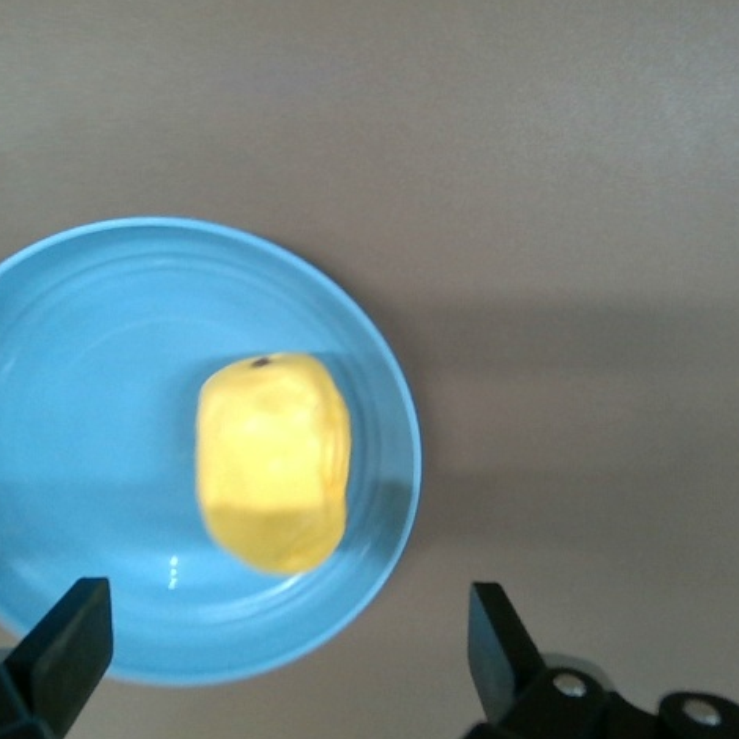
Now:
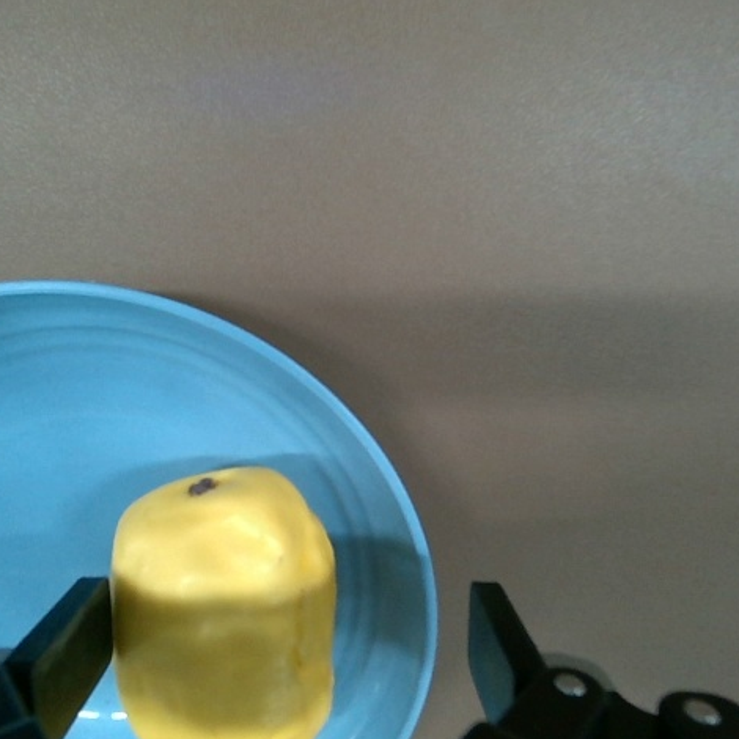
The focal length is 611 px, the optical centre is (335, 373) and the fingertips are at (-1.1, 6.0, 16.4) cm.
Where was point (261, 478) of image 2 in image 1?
[302, 358]
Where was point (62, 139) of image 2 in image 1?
[162, 119]
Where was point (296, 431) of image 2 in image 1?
[325, 335]
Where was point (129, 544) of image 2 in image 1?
[213, 397]
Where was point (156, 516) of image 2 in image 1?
[231, 379]
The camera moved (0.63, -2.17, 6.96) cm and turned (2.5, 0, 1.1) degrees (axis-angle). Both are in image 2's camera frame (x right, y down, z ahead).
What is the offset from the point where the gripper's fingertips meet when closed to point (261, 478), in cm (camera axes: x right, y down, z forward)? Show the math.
In image 1: (302, 358)
Lens distortion: small
Without the rotation = (302, 358) rotated by (-2.5, 0, -1.1) degrees = (302, 385)
Parallax in y = 385 - 478 = -93 px
Pixels from centre = 385 - 373 = 12 px
Depth = (focal length * move down - pixels from centre * move ahead) / parallax = (611 * (-2.17) - 12 * 6.96) / (-93) = (-1325.87 - 83.52) / (-93) = -1409.39 / (-93) = 15.2 cm
Right of the camera = (x - centre x) * depth / focal length = (261 - 335) * 15.2 / 611 = -1.8 cm
Down from the camera = (y - centre y) * depth / focal length = (478 - 373) * 15.2 / 611 = 2.6 cm
From the fingertips = (right, down, depth) - fingertips = (-1.8, 2.6, 15.2) - (-1.1, 6.0, 16.4) = (-0.7, -3.4, -1.2) cm
Would the fingertips close on that exact spot? no
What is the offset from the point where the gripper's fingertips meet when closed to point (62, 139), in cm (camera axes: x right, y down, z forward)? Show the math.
In image 1: (162, 119)
Lens distortion: small
Without the rotation = (162, 119) rotated by (-2.5, 0, -1.1) degrees = (160, 153)
Parallax in x = 160 - 62 = 98 px
Pixels from centre = 160 - 335 = -175 px
Depth = (focal length * move right - pixels from centre * move ahead) / parallax = (611 * 0.63 - (-175) * 6.96) / 98 = (384.93 - (-1218)) / 98 = 1602.93 / 98 = 16.4 cm
Right of the camera = (x - centre x) * depth / focal length = (62 - 335) * 16.4 / 611 = -7.3 cm
Down from the camera = (y - centre y) * depth / focal length = (139 - 373) * 16.4 / 611 = -6.3 cm
From the fingertips = (right, down, depth) - fingertips = (-7.3, -6.3, 16.4) - (-1.1, 6.0, 16.4) = (-6.2, -12.3, 0.0) cm
Would the fingertips close on that exact spot? no
